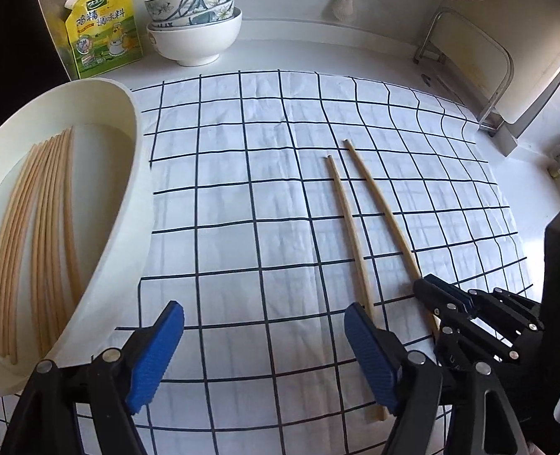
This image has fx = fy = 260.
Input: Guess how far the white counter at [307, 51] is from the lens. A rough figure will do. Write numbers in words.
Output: Three hundred fifty-four millimetres.
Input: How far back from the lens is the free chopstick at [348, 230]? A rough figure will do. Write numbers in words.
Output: Two hundred eight millimetres.
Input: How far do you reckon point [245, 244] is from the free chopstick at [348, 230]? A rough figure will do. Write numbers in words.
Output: Eighty-six millimetres.
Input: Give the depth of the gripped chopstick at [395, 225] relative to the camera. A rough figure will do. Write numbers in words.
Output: Two hundred fifteen millimetres.
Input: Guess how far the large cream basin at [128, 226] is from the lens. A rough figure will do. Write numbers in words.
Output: One hundred fourteen millimetres.
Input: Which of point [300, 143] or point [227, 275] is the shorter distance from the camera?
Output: Point [227, 275].
